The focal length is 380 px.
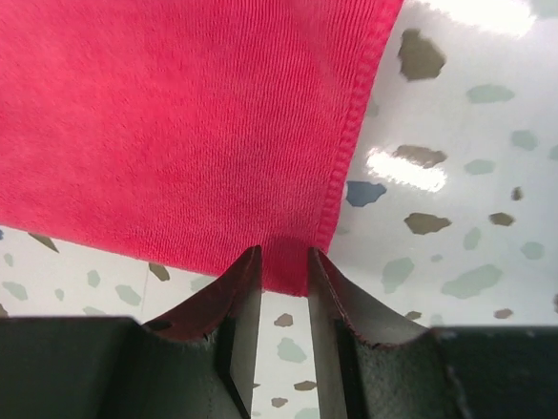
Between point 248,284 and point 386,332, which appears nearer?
point 386,332

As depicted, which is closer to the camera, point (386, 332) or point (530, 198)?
point (386, 332)

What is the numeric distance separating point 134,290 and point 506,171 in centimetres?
18.7

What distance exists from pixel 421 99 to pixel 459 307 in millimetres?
105

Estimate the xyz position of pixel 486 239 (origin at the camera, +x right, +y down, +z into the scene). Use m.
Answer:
(0.092, 0.013, 0.163)

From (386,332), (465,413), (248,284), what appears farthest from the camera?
(248,284)

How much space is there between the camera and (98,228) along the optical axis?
0.173m

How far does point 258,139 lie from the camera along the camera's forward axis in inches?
5.82

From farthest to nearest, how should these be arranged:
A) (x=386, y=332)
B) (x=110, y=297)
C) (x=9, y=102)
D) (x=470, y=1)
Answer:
(x=110, y=297), (x=9, y=102), (x=470, y=1), (x=386, y=332)

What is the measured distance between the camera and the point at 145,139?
0.153 m

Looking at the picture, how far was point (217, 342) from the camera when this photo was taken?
63 millimetres

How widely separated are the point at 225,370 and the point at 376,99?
0.113 m

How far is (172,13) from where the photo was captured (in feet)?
0.431

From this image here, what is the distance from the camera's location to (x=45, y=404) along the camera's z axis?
0.030 meters

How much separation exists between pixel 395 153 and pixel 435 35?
44mm

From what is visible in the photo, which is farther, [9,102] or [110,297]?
[110,297]

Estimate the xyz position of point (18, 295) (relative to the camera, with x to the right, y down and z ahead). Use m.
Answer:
(-0.147, 0.049, 0.213)

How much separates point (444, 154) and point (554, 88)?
0.043 m

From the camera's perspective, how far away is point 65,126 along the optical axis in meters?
0.153

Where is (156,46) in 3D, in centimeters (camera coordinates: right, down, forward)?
(-4.4, -5.9, 13.7)

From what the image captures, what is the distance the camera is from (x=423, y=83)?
138 mm

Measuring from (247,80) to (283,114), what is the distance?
18mm

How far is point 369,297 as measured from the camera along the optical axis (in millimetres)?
94
